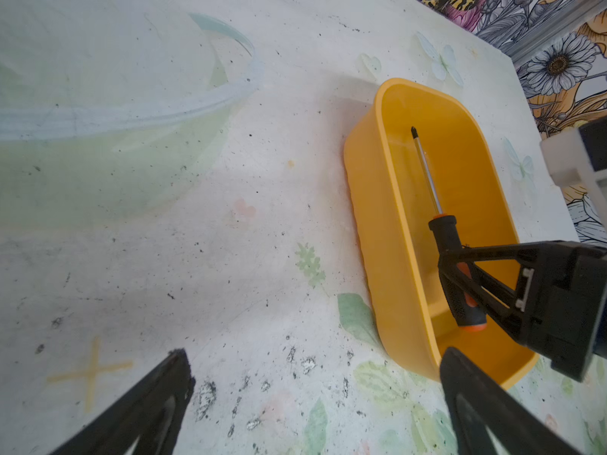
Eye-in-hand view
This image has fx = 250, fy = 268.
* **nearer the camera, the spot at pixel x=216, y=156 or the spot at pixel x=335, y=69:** The spot at pixel x=216, y=156.
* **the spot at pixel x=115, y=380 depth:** 14.3 centimetres.
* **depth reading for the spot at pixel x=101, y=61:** 17.7 centimetres.
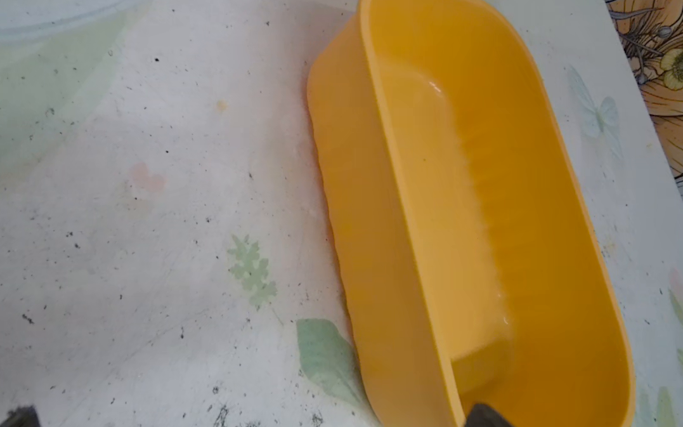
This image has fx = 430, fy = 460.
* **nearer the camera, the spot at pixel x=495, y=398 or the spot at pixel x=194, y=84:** The spot at pixel x=194, y=84.
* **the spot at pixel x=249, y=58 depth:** 23.4 centimetres.
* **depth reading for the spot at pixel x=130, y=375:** 16.0 centimetres.
